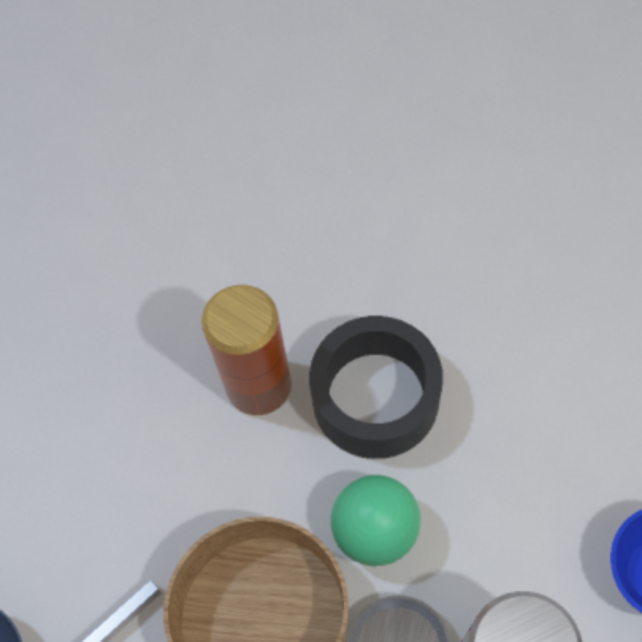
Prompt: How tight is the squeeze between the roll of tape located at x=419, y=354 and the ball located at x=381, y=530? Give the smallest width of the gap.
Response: 24 mm

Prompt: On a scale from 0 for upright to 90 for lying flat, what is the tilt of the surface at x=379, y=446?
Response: 1°

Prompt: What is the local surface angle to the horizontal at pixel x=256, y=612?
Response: 0°

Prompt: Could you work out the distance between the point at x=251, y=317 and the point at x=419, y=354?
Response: 147 mm

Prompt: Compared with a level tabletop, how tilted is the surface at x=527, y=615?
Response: 0°

